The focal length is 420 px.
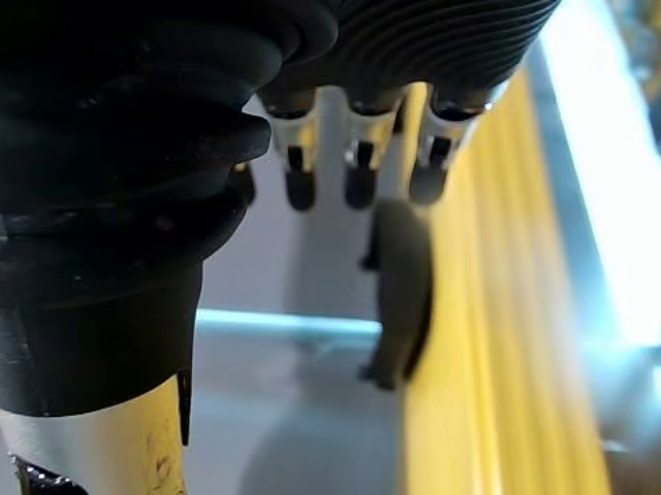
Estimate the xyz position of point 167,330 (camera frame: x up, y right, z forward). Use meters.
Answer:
(-0.015, -0.030, 0.075)

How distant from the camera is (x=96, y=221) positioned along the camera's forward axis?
59mm

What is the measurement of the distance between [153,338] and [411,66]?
0.258 ft

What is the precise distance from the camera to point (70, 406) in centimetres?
7.1

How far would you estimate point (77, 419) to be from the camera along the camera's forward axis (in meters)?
0.072

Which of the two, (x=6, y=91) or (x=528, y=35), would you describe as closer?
(x=6, y=91)

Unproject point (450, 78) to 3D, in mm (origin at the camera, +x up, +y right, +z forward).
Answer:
(39, 27, 98)

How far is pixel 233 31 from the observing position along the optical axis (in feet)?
0.195

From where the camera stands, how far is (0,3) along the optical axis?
0.040 m

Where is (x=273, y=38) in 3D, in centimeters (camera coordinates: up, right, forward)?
(3.4, -0.9, 6.7)

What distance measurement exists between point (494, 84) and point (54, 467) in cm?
12.0

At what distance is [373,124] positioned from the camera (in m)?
0.119

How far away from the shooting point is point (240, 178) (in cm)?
10.2

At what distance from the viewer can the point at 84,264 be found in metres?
0.058

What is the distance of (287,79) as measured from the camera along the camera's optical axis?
0.101 m

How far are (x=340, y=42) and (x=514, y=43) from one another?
3.5cm

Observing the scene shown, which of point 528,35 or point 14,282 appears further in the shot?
point 528,35

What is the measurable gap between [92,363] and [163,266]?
2.2 centimetres

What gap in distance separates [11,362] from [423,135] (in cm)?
12.1

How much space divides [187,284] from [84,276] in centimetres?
1.8
